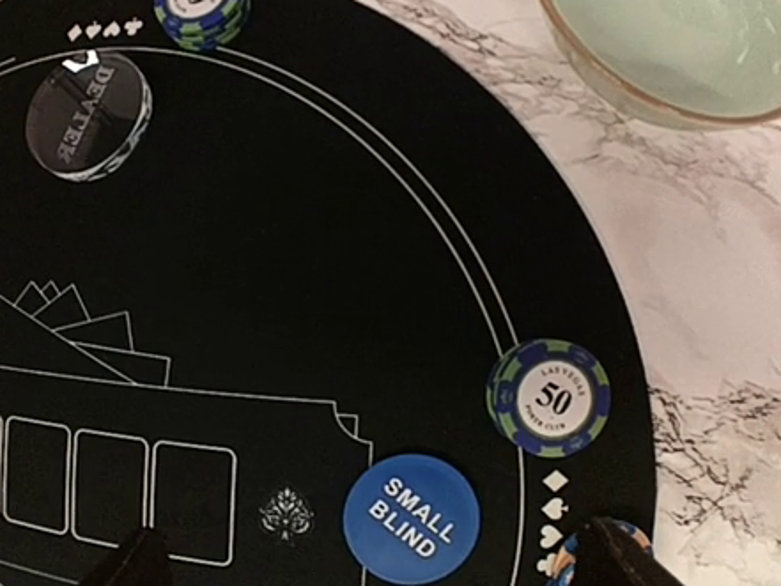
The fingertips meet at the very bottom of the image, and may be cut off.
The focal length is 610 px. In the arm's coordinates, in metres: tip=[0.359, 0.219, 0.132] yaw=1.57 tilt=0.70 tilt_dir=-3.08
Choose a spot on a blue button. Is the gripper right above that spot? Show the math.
Blue button: pixel (411, 512)
Spot straight below the gripper: (388, 480)
Gap right in the picture ≈ 0.008 m
Gap up in the picture ≈ -0.011 m
Picture right, in the arm's axes = (cos(yaw), sin(yaw)) = (cos(1.57), sin(1.57)) = (0.001, 1.000)
Picture up, in the arm's axes = (-sin(yaw), cos(yaw)) = (-1.000, 0.001)
Move = gap right × picture right + gap up × picture up = 0.008 × (0.001, 1.000) + (-0.011) × (-1.000, 0.001) = (0.011, 0.008) m
Goal = tip + move = (0.359, 0.219) + (0.011, 0.008) = (0.370, 0.227) m
Length of the move = √(0.011² + 0.008²) = 0.014 m
Lined up (within 0.02 m)? 0.014 < 0.02, so yes
